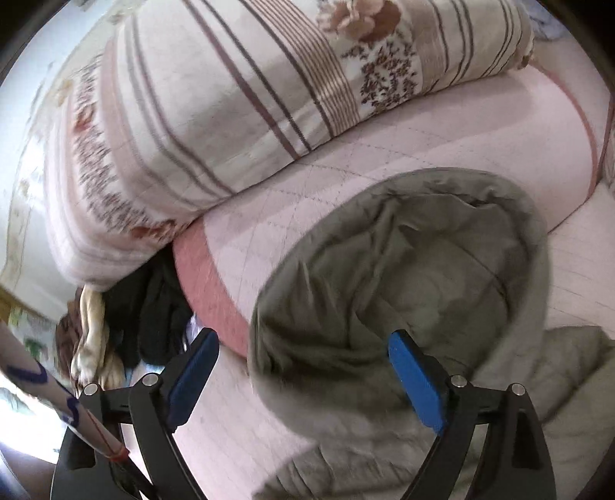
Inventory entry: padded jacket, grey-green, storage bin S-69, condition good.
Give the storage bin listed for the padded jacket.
Bin S-69
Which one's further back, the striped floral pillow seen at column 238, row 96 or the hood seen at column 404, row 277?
hood
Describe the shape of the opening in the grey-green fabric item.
It is a rounded, roughly oval opening with a thick rim.
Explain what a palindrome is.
A palindrome is a word or phrase that reads the same forwards and backwards, such as "level".
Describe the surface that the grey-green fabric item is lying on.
It is lying on a soft, pale pink fabric surface that looks like bedding.
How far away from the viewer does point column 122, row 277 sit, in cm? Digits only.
28.3
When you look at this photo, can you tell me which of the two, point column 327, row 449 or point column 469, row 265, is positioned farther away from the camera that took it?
point column 327, row 449
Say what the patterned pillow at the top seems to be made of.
Its cover seems to be made of woven or printed cloth.
